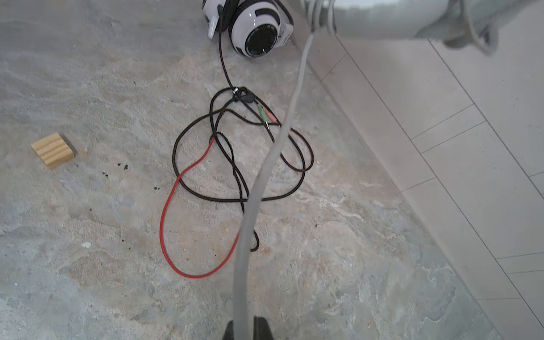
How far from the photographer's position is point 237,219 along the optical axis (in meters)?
0.374

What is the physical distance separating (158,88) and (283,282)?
1.142ft

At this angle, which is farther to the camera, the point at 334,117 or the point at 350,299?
the point at 334,117

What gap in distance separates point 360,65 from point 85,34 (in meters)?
0.543

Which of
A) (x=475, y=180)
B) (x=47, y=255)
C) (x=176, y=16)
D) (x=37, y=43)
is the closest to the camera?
(x=47, y=255)

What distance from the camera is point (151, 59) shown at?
0.408 metres

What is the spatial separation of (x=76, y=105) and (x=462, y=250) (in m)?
0.823

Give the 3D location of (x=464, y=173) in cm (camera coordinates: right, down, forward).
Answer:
(40.2, 1.1, 57.5)

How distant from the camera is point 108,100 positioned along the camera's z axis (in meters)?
0.340

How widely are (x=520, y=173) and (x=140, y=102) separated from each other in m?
0.687

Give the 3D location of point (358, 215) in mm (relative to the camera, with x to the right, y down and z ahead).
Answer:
(174, 91, 525)

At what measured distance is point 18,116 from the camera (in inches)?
10.79

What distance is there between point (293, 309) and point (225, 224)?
157 mm

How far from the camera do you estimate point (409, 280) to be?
0.528 metres

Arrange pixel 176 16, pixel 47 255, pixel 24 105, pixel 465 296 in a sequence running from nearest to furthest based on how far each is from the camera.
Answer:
1. pixel 47 255
2. pixel 24 105
3. pixel 176 16
4. pixel 465 296

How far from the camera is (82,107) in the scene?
1.042 feet

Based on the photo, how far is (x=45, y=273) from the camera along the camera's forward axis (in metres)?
0.229

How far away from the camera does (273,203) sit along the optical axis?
42.3 centimetres

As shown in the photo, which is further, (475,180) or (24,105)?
(475,180)

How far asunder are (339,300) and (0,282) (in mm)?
441

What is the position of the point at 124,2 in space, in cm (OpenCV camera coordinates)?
(-25.5, -26.7, 42.6)

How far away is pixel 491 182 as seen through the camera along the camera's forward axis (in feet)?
1.811

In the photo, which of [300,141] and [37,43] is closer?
[37,43]
